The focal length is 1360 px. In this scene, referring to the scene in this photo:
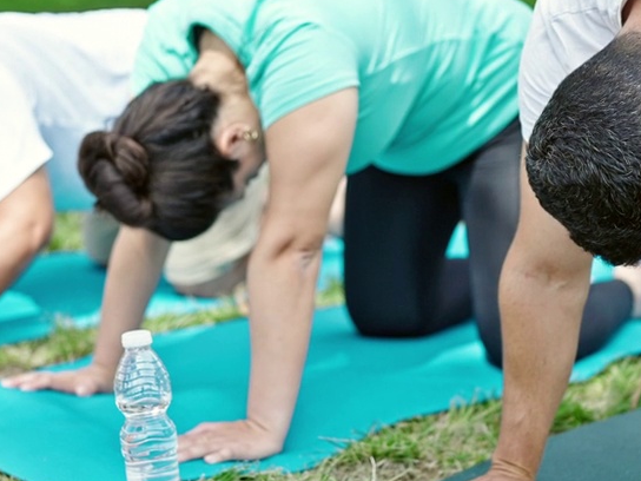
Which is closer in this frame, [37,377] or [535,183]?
[535,183]

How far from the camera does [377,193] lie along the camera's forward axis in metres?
4.03

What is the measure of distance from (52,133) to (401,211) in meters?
1.04

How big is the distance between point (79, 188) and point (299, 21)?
4.36ft

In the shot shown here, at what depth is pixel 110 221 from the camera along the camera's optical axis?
486cm

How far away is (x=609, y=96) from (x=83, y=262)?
3.51 m

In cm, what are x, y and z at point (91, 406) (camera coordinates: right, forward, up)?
(-58, 346, -42)

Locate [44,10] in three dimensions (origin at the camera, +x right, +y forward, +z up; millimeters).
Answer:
(-2511, 12312, 2094)

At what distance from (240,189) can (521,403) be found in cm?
90

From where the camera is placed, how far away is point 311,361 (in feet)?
13.0

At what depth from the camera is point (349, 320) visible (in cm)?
438

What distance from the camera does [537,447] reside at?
9.00 feet

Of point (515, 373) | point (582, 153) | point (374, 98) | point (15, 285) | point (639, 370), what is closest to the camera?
point (582, 153)

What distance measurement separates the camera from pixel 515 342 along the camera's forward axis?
8.61 ft

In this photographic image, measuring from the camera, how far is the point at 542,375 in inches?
104

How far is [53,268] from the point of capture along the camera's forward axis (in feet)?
16.9

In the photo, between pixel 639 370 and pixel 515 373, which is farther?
pixel 639 370

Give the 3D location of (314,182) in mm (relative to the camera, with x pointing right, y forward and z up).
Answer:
(-14, 2953, 127)

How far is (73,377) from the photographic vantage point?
3.57 metres

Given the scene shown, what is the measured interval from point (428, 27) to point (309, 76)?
20.7 inches

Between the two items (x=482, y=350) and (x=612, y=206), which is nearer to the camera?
(x=612, y=206)

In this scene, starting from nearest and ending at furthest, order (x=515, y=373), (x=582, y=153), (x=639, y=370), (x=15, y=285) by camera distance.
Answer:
(x=582, y=153), (x=515, y=373), (x=639, y=370), (x=15, y=285)

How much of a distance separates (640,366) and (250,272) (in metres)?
1.35
